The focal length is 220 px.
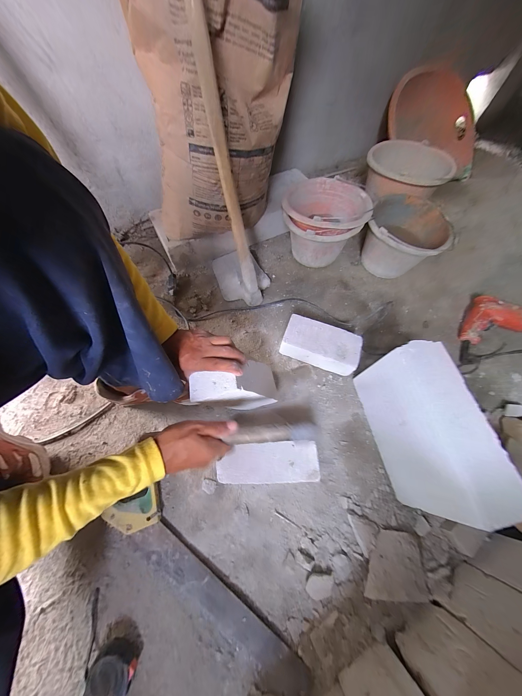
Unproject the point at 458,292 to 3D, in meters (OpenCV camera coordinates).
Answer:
(0.666, -0.187, 0.745)

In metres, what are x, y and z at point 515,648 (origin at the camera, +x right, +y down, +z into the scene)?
(0.348, 0.411, 0.301)

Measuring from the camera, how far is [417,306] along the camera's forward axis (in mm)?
718

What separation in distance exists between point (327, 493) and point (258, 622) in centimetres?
24.8

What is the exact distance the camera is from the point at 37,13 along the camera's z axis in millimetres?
462

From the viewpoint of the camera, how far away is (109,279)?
0.22 metres

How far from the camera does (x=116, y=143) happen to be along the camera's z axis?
2.174ft

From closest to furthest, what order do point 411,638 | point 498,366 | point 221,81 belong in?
1. point 411,638
2. point 221,81
3. point 498,366

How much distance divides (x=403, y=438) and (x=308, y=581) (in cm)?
33.2

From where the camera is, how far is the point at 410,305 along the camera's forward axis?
718 millimetres

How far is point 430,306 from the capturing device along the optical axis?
71.4 centimetres

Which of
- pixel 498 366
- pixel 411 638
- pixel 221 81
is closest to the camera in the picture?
pixel 411 638

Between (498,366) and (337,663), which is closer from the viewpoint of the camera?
(337,663)

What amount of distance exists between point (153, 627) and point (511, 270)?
142.5cm

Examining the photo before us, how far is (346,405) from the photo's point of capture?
0.58 meters

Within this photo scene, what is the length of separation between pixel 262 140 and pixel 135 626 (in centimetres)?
99.4

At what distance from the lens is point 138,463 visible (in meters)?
0.29

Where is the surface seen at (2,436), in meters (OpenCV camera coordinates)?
(-0.541, 0.186, 0.462)

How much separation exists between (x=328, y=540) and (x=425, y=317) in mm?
674

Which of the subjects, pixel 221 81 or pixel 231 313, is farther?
pixel 231 313

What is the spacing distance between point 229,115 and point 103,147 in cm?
49.1

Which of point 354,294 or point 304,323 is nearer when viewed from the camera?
point 304,323

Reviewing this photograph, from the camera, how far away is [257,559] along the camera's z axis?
17.43 inches
